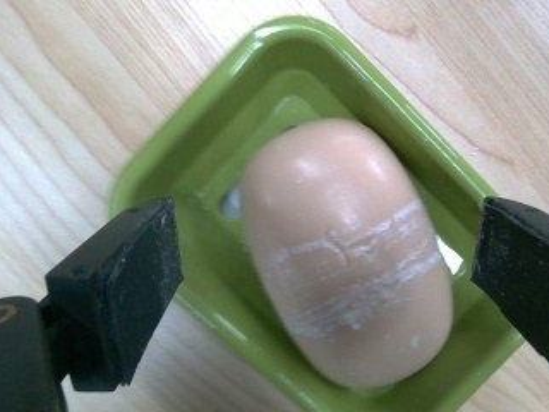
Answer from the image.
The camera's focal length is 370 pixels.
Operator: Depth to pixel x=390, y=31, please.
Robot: About 143mm.
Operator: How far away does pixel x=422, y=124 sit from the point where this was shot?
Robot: About 112mm.
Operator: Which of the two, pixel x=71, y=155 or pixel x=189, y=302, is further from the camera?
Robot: Pixel x=71, y=155.
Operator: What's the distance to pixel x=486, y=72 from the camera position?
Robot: About 143mm.
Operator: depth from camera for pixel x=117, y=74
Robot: About 147mm.
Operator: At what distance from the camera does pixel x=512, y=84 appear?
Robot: About 143mm.
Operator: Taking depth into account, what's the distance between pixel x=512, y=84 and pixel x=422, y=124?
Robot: About 64mm.
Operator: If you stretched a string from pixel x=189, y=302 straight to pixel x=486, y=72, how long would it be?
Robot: About 142mm.
